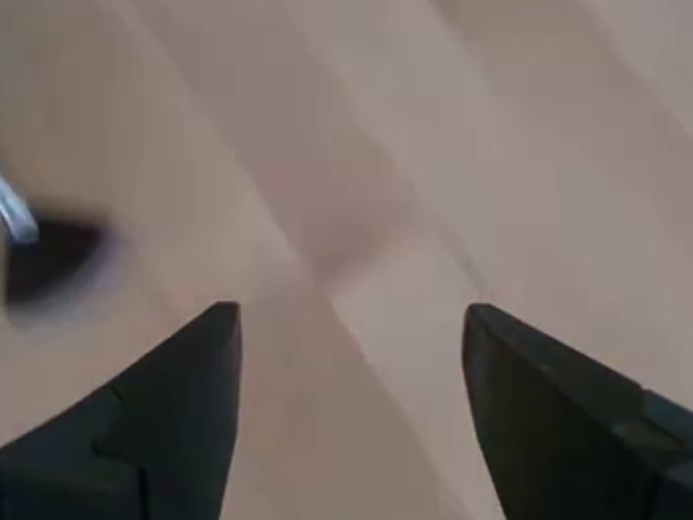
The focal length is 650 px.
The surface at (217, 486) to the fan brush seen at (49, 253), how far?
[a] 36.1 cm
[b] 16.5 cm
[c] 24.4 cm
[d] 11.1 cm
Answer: [b]
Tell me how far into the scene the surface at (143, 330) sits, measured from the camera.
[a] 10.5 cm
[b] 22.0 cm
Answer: [b]
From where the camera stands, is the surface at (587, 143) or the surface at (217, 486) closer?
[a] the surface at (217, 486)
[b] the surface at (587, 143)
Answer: [a]
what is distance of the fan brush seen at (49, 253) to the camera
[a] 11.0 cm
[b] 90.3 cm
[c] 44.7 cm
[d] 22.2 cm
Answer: [d]
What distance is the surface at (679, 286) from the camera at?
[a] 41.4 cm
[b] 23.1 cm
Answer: [b]
